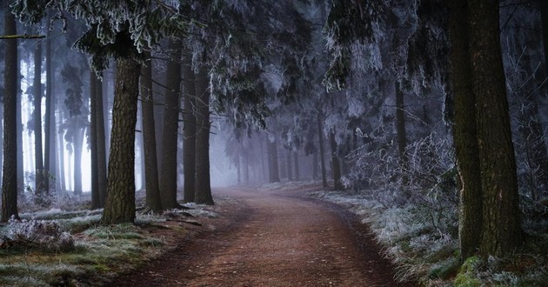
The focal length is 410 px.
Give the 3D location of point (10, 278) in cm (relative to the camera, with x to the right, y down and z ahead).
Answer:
(-293, 150, 451)

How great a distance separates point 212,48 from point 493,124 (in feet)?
28.0

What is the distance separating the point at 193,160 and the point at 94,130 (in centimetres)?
427

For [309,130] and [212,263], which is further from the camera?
[309,130]

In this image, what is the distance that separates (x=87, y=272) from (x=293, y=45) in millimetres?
9662

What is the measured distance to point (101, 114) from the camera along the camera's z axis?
1622cm

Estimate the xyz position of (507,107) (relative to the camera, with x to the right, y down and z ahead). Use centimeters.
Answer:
(269, -42, 469)

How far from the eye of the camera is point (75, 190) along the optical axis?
107 ft

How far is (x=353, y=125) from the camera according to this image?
20750 millimetres

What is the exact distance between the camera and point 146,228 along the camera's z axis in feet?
29.5

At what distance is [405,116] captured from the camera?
698 inches

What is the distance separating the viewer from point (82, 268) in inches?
214

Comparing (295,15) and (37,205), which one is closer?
(295,15)

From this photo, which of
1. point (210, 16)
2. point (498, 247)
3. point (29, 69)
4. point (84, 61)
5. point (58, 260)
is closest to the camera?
point (498, 247)

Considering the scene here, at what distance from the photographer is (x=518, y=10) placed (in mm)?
11102

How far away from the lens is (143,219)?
9492 millimetres

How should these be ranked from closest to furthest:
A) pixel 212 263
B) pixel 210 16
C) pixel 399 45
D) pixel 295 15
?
pixel 212 263, pixel 399 45, pixel 210 16, pixel 295 15

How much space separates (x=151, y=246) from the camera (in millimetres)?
7648

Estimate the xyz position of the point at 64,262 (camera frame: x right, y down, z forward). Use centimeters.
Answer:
(-287, 163, 557)

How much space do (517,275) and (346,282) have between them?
219 cm

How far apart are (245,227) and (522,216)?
23.2 ft

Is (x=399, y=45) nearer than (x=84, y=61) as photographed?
Yes

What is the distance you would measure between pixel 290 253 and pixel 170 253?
2261mm
